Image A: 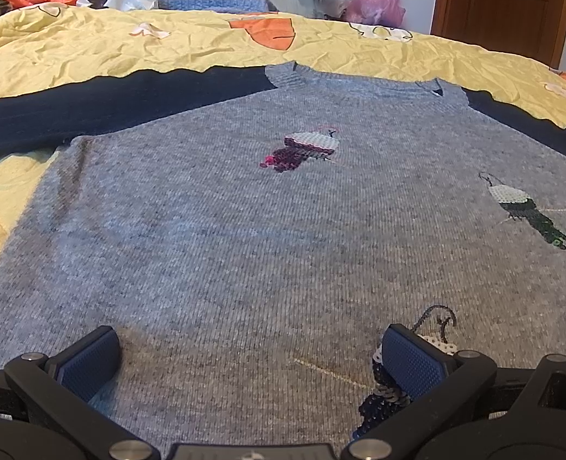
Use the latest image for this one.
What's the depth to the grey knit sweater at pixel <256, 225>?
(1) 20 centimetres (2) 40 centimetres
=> 1
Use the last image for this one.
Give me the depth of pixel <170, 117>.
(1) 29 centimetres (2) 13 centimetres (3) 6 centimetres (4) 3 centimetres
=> 1
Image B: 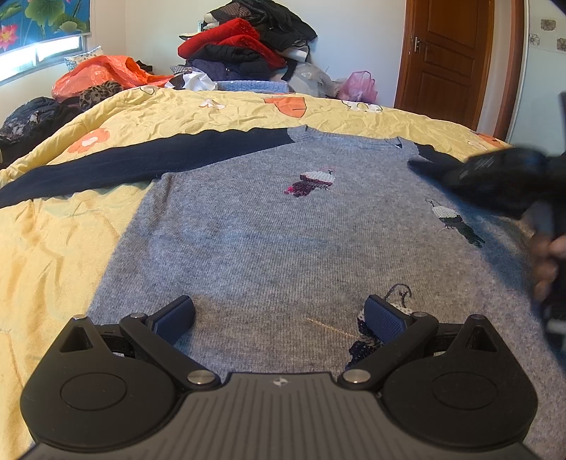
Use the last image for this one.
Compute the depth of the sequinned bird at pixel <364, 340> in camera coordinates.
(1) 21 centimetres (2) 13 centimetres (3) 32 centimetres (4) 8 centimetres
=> 2
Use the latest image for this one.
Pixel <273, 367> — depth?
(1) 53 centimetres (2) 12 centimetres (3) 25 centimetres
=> 2
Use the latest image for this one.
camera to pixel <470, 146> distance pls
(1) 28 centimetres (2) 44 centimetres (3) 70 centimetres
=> 2
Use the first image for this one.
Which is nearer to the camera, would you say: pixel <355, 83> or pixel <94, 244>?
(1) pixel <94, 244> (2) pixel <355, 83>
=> 1
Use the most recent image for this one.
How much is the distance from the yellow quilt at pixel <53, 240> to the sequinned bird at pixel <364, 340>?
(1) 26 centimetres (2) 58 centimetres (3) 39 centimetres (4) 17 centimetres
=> 1
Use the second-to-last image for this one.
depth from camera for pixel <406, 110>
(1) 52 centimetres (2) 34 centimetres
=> 2
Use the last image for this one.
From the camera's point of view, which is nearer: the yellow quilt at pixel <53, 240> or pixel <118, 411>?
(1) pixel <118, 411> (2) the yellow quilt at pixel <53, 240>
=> 1
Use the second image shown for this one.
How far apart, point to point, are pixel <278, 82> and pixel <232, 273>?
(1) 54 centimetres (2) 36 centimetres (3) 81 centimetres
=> 3
